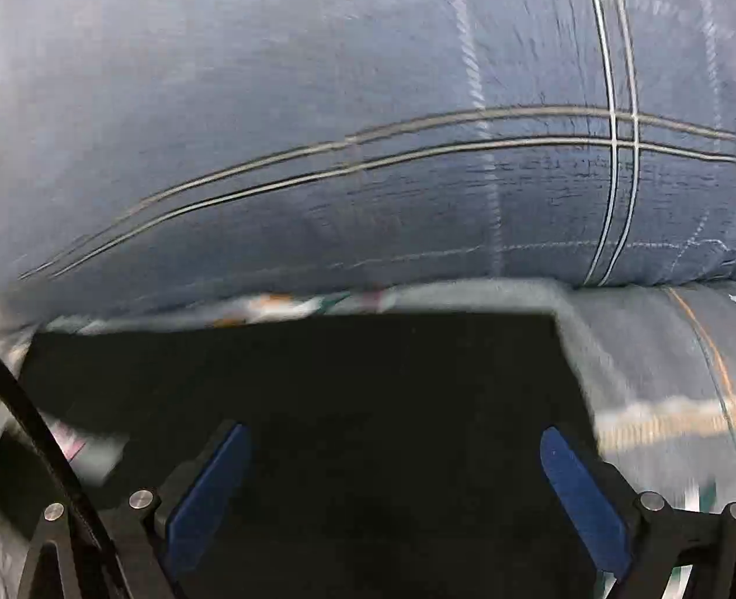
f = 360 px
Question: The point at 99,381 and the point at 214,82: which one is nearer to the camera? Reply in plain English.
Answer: Depth-wise, of the point at 99,381 and the point at 214,82, the nearer is the point at 214,82.

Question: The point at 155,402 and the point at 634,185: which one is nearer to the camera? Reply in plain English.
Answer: Depth-wise, of the point at 155,402 and the point at 634,185, the nearer is the point at 634,185.

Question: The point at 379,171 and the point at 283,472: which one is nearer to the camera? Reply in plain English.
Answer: Depth-wise, of the point at 379,171 and the point at 283,472, the nearer is the point at 283,472.

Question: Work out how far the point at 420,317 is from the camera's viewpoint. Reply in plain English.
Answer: The range from the camera to the point at 420,317 is 21.2 centimeters.

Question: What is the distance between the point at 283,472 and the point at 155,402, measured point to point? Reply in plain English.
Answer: The real-world distance between the point at 283,472 and the point at 155,402 is approximately 12.0 centimeters.

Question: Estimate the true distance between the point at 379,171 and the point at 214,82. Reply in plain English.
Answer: The point at 379,171 and the point at 214,82 are 11.3 centimeters apart.

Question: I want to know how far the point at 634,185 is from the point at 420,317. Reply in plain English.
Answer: Measured point to point, the point at 634,185 and the point at 420,317 are 15.5 centimeters apart.

